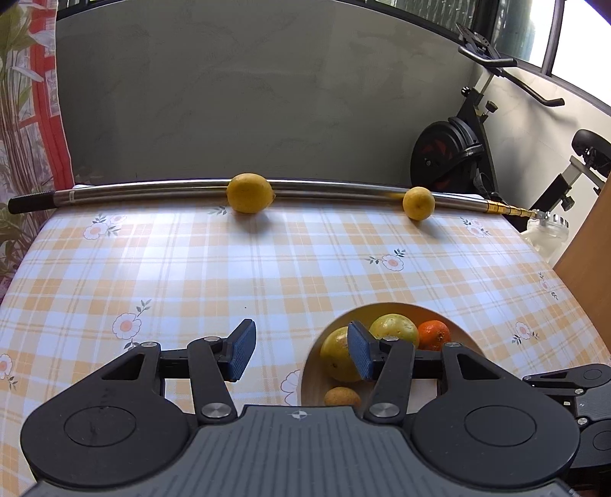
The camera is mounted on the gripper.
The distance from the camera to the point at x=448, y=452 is 1.6 in.
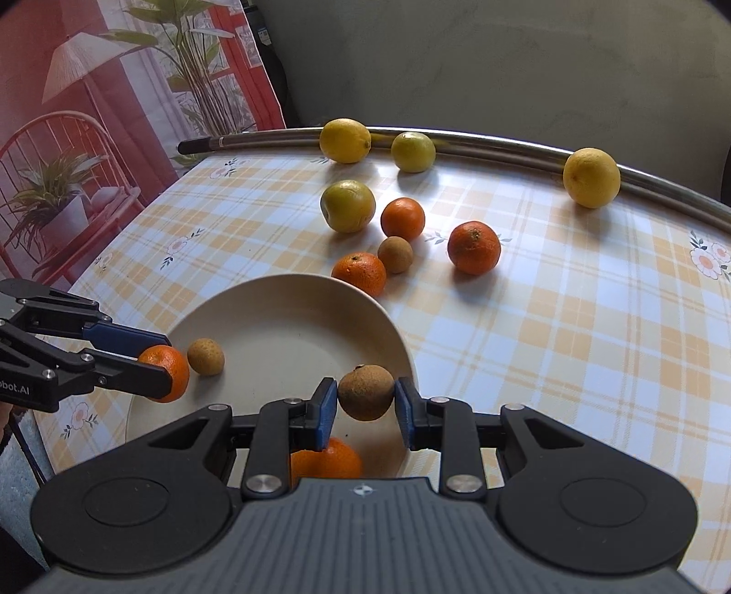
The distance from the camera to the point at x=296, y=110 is 62.5 in.
